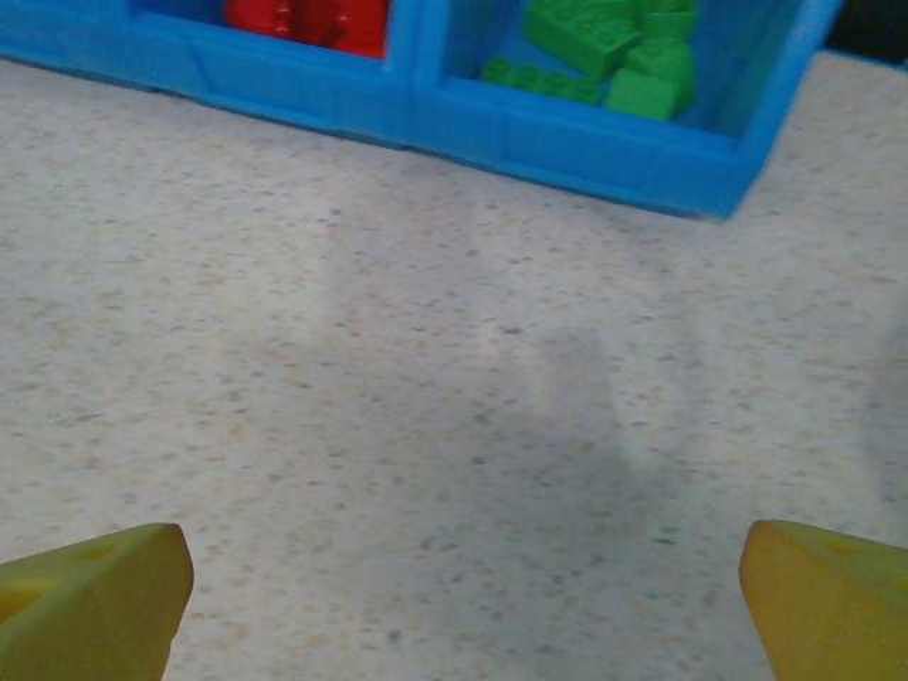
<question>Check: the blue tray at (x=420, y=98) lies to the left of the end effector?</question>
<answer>Yes.</answer>
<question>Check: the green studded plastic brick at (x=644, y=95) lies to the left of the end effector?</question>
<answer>No.</answer>
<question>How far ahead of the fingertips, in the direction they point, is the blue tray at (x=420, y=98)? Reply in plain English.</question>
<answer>The forward distance from the fingertips along the tool axis to the blue tray at (x=420, y=98) is 0.189 m.</answer>
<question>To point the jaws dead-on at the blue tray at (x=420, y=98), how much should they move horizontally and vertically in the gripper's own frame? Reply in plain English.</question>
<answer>To line the gripper up with the blue tray at (x=420, y=98) in its own frame, it should move 0.017 m left and 0.063 m up.</answer>
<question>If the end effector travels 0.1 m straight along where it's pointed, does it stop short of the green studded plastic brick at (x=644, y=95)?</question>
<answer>Yes.</answer>
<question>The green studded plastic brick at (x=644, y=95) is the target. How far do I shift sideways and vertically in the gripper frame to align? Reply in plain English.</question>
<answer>The sideways and vertical offset from the gripper's axis to the green studded plastic brick at (x=644, y=95) is 0.091 m right and 0.063 m up.</answer>
